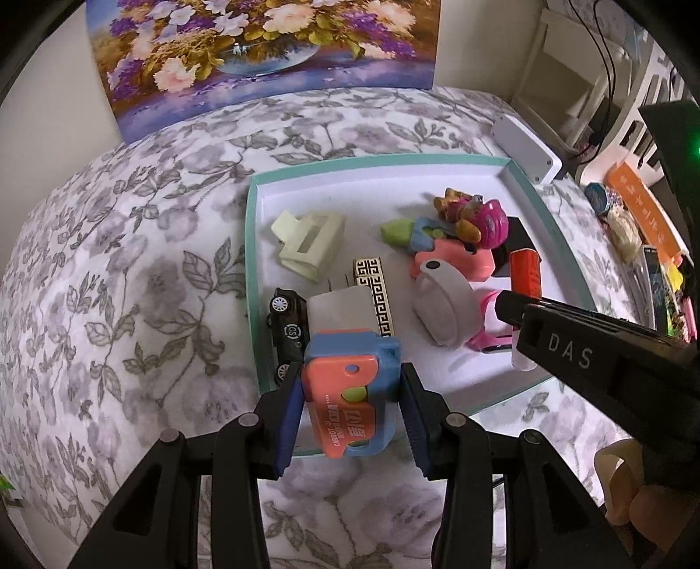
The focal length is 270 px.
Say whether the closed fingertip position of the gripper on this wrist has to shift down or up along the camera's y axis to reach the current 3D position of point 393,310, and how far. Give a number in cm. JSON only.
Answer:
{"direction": "up", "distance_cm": 2.7}

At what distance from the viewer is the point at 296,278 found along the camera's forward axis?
0.21 m

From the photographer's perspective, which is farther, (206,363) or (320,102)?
(320,102)

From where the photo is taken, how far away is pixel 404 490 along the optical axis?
152 mm

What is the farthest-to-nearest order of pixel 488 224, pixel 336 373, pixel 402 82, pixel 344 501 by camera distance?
1. pixel 402 82
2. pixel 488 224
3. pixel 344 501
4. pixel 336 373

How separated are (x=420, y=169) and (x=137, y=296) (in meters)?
0.32

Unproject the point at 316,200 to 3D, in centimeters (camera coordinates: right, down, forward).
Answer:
(-3.1, -9.5, 24.1)

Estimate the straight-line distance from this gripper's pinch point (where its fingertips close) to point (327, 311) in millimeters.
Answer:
42

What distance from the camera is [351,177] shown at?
0.25 metres

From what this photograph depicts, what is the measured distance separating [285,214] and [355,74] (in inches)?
13.51

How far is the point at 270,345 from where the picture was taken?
184mm

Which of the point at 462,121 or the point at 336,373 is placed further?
the point at 462,121

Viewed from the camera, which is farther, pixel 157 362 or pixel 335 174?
pixel 335 174

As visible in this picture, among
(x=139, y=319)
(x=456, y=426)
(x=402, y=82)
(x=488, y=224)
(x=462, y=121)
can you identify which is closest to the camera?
(x=456, y=426)

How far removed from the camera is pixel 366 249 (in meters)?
0.22

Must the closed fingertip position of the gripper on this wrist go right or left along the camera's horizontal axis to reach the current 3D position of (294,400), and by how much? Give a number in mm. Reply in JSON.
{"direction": "left", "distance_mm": 20}

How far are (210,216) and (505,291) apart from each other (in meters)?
0.27

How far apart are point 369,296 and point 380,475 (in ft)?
0.41

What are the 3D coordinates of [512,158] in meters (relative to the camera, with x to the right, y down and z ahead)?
(0.232, -0.201, 0.290)

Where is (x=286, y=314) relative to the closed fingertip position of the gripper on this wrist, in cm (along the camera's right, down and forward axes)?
(-3.9, -2.6, 3.6)

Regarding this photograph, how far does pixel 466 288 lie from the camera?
0.16m

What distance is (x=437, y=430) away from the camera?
0.07 metres

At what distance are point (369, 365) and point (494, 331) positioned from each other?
0.488ft

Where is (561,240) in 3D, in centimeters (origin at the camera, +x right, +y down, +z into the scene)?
(21.8, -6.2, 20.7)

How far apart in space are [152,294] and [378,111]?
1.164ft

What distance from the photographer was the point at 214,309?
202 millimetres

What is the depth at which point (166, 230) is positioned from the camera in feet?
0.77
